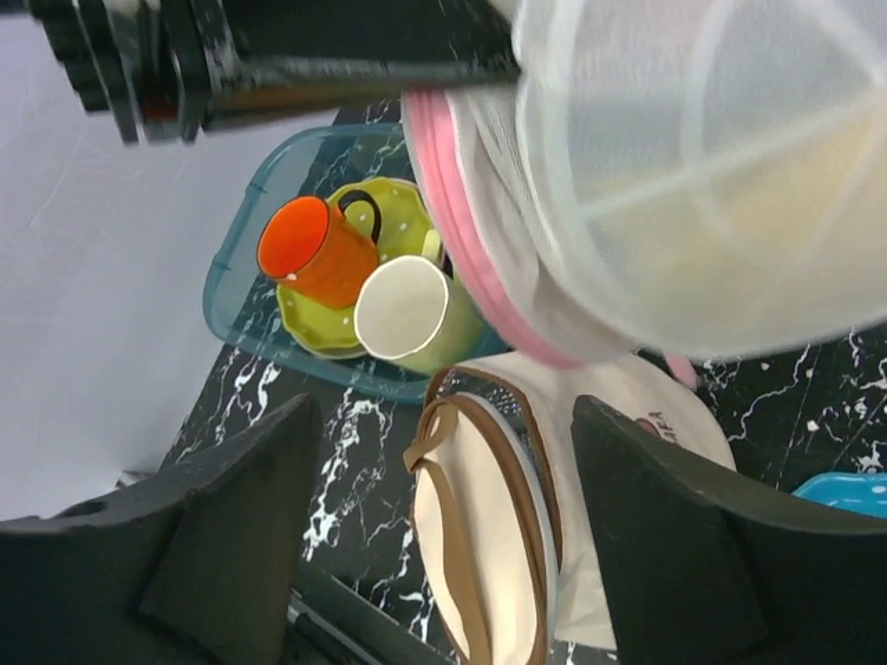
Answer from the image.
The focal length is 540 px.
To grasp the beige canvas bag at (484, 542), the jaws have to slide right.
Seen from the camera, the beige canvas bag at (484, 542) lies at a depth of 306 millimeters.
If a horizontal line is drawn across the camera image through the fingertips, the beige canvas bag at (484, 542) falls below it.
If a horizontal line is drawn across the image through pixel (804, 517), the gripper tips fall above it.
